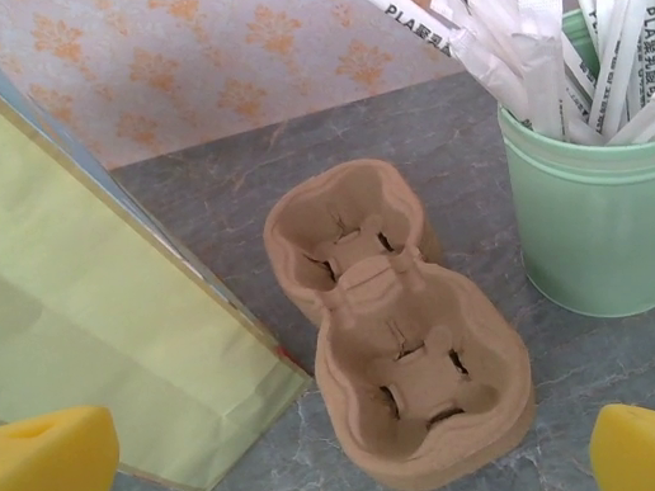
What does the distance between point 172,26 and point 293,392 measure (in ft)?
1.215

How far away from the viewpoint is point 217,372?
29.7cm

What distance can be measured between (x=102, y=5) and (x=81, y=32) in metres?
0.042

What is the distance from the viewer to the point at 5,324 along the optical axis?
0.206 metres

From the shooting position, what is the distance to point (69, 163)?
191 mm

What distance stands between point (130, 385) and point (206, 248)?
24.1 centimetres

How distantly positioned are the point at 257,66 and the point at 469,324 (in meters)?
0.377

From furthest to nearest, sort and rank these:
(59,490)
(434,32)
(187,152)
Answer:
(187,152)
(434,32)
(59,490)

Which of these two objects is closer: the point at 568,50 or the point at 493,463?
the point at 568,50

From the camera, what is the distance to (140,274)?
23.6 cm

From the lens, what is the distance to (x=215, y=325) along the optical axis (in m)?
0.279

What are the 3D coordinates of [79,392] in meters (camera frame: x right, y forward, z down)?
(-0.119, 0.243, 0.071)

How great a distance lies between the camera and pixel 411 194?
32.0 cm

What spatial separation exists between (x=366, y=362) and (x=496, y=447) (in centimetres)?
9.2

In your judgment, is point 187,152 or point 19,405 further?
point 187,152

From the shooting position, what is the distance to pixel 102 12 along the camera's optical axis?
1.587 ft

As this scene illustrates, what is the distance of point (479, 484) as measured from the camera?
0.940ft

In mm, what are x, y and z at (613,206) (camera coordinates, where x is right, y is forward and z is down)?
(134, 224, -18)

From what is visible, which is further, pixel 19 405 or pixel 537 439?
pixel 537 439

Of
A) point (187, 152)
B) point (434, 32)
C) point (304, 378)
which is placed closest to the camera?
point (434, 32)

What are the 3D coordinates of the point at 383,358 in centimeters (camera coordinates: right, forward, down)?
(3.5, 30.2, 6.9)

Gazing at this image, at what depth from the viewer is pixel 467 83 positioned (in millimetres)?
484

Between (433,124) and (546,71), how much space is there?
29.3cm
